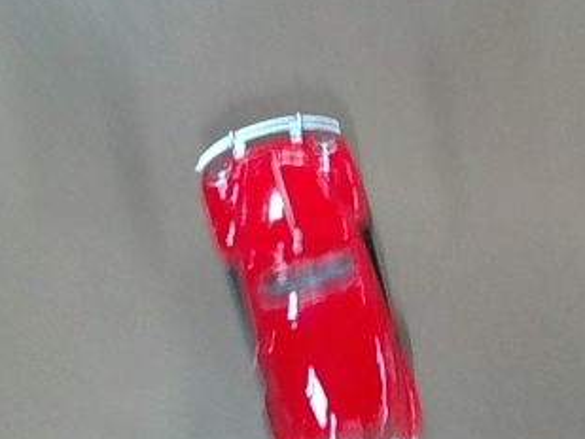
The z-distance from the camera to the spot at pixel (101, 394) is 9.2 in.
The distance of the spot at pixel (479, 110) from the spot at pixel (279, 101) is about 2.5 in.
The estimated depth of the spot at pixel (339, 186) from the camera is 8.5 in.
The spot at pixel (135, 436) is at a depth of 9.3 in.
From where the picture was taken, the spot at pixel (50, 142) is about 8.8 in away.
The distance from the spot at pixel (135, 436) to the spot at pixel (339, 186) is 4.0 in.
